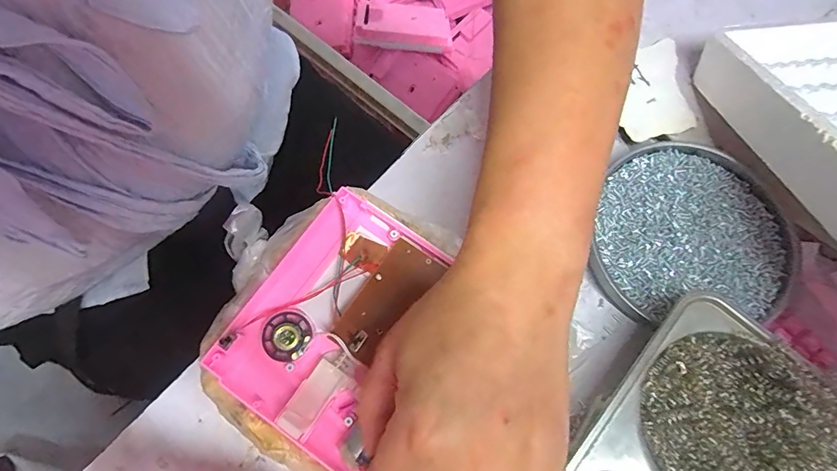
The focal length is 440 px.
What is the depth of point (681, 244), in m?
0.30
